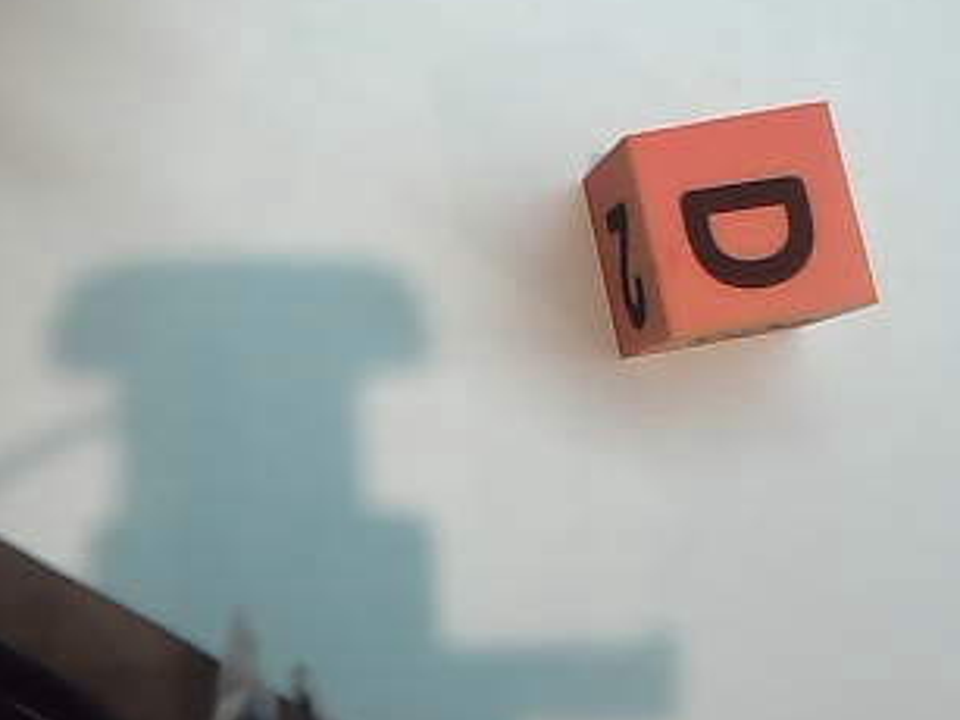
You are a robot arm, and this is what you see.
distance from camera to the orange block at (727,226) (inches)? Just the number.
13.3
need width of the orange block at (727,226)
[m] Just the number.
0.065
